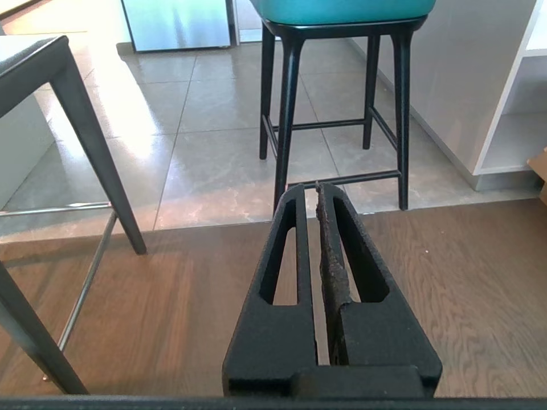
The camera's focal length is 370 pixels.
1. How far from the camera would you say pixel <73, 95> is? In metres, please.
0.698 metres
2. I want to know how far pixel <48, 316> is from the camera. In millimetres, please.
870 millimetres
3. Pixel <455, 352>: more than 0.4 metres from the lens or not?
Yes
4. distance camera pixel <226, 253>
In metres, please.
1.001 metres
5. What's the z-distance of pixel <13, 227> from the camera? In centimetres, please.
111.7 centimetres
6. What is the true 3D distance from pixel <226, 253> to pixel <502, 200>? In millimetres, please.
865 millimetres
